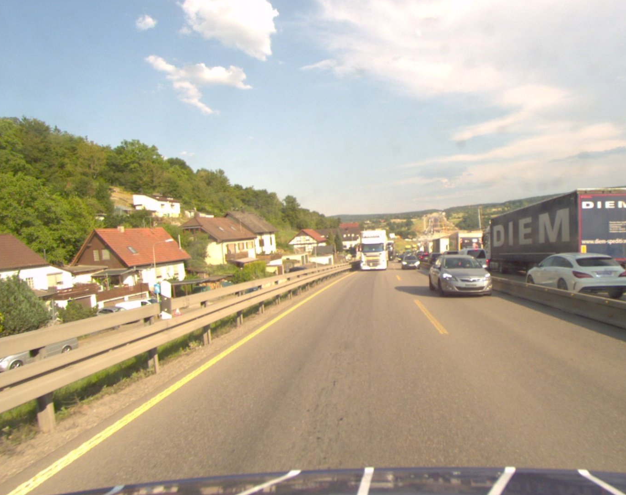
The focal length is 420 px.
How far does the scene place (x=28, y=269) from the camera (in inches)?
1609

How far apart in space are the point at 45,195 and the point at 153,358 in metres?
55.6

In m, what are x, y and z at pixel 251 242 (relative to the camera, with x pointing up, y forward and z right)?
(0.76, 75.90, -10.09)

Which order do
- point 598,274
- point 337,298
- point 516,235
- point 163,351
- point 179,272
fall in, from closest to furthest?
point 163,351 → point 598,274 → point 337,298 → point 516,235 → point 179,272

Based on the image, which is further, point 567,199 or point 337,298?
point 567,199

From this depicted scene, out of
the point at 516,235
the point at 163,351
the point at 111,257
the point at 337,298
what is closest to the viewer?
the point at 163,351

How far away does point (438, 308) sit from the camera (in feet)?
38.4

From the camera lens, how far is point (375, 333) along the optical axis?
851 centimetres

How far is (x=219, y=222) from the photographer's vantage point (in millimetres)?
71834

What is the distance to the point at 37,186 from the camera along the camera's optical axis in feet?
172

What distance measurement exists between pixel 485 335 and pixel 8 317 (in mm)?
31410

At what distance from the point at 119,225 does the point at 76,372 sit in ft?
222

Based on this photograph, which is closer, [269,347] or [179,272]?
[269,347]

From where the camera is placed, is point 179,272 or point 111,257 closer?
point 111,257

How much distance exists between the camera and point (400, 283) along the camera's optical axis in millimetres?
21688

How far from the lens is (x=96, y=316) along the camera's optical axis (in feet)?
121

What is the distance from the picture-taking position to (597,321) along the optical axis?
7922 millimetres

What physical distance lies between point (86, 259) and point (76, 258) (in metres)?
5.13

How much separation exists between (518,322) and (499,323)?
424 millimetres

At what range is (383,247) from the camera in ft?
140

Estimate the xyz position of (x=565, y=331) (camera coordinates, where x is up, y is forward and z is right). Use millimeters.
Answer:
(-1671, 7583, 5027)

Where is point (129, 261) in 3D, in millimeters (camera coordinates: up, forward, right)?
(-1670, 50644, -20242)

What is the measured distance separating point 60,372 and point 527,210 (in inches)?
915
